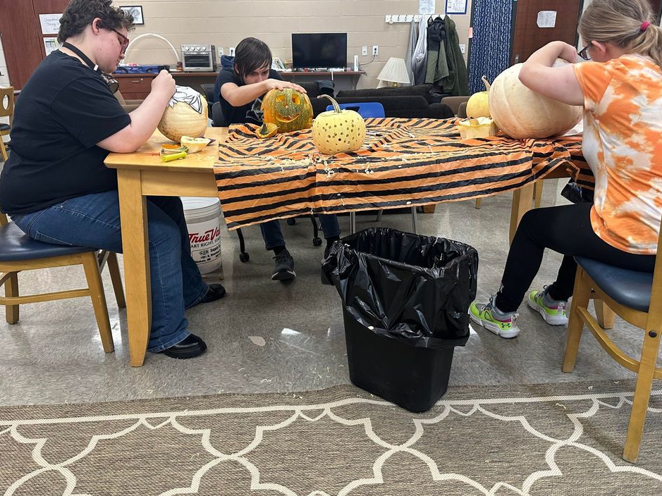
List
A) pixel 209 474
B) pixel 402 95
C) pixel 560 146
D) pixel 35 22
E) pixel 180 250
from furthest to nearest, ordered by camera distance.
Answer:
pixel 35 22, pixel 402 95, pixel 180 250, pixel 560 146, pixel 209 474

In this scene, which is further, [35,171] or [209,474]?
[35,171]

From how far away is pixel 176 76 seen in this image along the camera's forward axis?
6708mm

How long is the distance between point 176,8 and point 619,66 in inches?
261

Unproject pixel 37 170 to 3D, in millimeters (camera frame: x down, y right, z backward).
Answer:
(-243, -924, -1590)

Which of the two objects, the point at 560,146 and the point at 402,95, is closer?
the point at 560,146

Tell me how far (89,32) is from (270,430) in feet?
4.34

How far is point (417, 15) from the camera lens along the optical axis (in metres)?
6.87

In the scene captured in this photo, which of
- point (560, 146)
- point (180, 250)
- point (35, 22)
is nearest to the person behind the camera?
point (560, 146)

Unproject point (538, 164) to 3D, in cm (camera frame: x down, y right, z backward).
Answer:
(-26, 63, -156)

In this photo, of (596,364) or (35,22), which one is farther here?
(35,22)

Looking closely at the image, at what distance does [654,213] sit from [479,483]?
0.81 m

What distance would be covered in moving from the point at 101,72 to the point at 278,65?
5219 millimetres

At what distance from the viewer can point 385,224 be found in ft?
10.8

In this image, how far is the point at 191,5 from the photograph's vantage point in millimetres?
6676

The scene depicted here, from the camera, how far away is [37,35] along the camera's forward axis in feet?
20.7

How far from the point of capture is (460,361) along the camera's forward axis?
178 cm

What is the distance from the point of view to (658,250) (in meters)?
1.18

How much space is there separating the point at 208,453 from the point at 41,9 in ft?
22.2

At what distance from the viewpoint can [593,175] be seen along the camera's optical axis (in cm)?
162

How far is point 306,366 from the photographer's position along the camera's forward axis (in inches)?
69.2

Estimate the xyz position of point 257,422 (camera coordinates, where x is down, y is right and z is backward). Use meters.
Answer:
(0.50, -0.21, -1.48)

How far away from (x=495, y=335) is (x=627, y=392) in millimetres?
465
